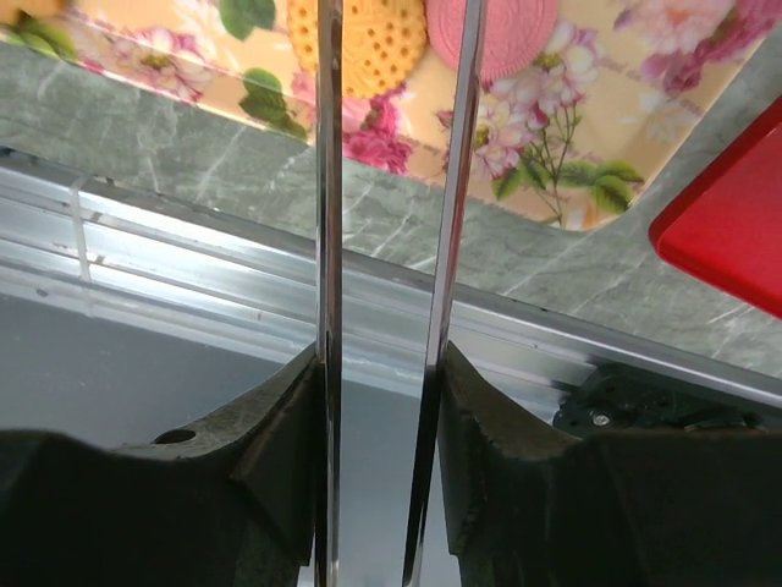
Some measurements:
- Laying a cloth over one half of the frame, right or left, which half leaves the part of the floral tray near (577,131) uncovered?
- Left.
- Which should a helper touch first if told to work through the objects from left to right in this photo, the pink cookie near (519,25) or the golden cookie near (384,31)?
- The golden cookie.
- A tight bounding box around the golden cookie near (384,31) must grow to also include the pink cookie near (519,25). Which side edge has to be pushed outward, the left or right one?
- Right.
